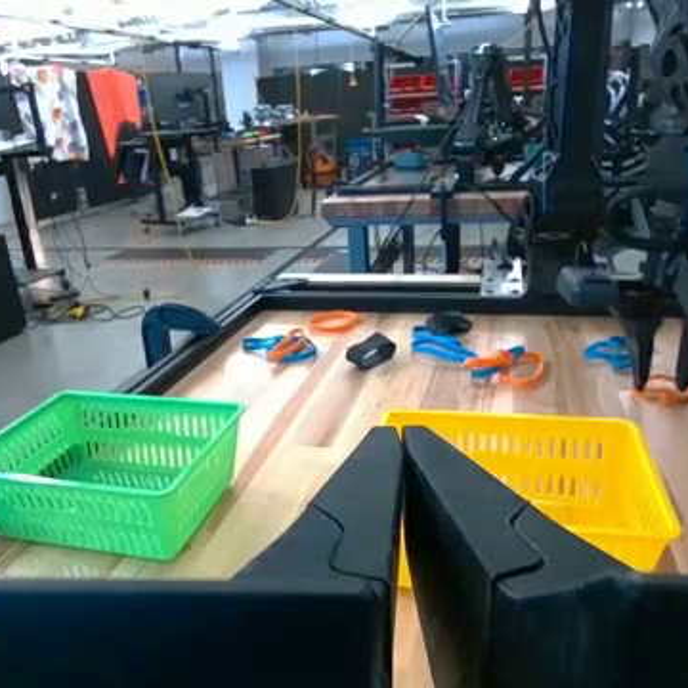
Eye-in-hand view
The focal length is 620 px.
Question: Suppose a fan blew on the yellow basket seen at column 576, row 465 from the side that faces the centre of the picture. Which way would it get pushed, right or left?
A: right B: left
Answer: A

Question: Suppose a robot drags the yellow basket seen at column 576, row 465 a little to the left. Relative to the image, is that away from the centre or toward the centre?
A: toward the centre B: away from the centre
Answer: A

